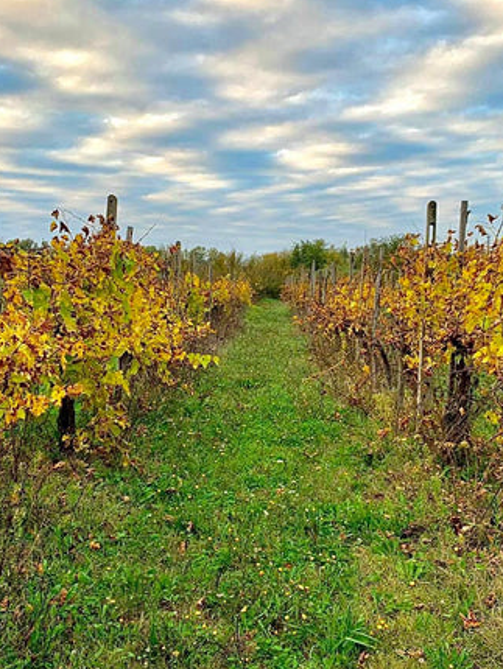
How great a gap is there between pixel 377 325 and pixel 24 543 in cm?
702

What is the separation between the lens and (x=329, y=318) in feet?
42.1

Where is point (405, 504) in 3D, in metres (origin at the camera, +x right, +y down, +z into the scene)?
(1.31, 1.45, 5.07)

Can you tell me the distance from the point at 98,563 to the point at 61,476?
1.52 meters

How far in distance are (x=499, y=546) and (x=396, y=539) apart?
73cm

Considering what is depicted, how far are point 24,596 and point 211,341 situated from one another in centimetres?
1133

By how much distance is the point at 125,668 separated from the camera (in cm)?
301

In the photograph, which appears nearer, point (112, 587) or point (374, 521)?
point (112, 587)

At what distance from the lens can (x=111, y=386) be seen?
6.12 m

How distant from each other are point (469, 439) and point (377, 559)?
207 centimetres

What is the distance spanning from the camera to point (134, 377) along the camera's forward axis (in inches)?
346

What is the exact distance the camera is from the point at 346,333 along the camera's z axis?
12.0m

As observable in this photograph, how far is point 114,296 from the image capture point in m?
5.80

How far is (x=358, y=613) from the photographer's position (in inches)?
141

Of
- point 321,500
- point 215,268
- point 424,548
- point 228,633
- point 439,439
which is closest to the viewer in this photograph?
point 228,633

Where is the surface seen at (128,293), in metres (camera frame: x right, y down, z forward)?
(-1.19, -0.40, 5.80)

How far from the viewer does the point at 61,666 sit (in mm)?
2755

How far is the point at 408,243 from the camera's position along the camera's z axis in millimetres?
7261

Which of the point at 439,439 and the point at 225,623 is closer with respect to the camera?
the point at 225,623

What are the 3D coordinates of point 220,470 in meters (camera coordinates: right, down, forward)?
(-0.31, 1.38, 6.02)

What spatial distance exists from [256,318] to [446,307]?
68.7 feet

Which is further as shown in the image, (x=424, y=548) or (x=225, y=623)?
(x=424, y=548)

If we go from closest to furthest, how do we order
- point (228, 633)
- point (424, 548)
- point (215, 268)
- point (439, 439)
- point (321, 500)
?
point (228, 633), point (424, 548), point (321, 500), point (439, 439), point (215, 268)
